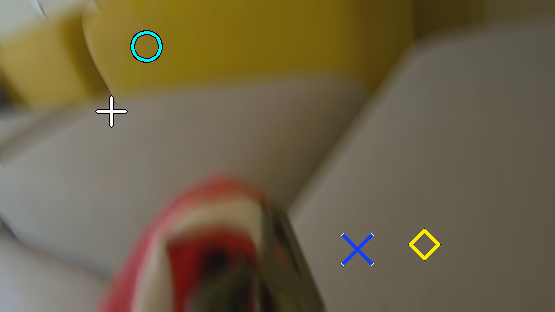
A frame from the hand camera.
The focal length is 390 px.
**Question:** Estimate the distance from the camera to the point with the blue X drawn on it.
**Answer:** about 376 millimetres

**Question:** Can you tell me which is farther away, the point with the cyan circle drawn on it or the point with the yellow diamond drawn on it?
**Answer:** the point with the cyan circle drawn on it

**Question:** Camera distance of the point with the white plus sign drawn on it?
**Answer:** about 1105 millimetres

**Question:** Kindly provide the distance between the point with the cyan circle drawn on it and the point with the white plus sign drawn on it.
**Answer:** about 248 millimetres

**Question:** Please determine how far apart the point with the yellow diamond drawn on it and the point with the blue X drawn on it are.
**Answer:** about 60 millimetres

